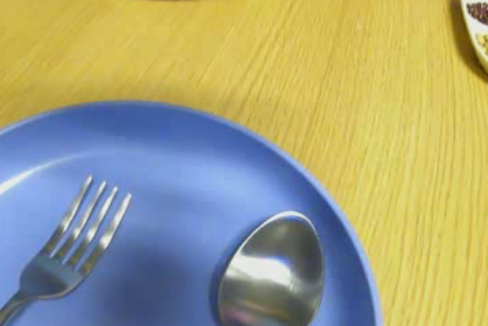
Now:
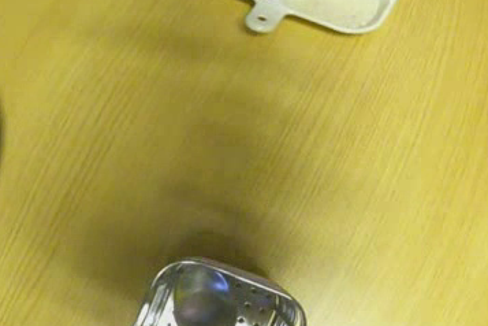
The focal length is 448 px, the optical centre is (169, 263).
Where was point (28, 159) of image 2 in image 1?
[403, 308]
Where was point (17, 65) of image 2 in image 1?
[318, 150]
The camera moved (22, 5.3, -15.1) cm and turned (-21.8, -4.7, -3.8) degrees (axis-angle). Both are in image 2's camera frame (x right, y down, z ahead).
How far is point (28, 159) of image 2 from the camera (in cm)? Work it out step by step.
Match in image 1: (403, 308)
Lens distortion: too large to triangulate
Depth: about 31.3 cm
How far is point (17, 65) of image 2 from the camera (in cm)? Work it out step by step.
Match in image 1: (318, 150)
Lens distortion: too large to triangulate
Depth: about 31.5 cm
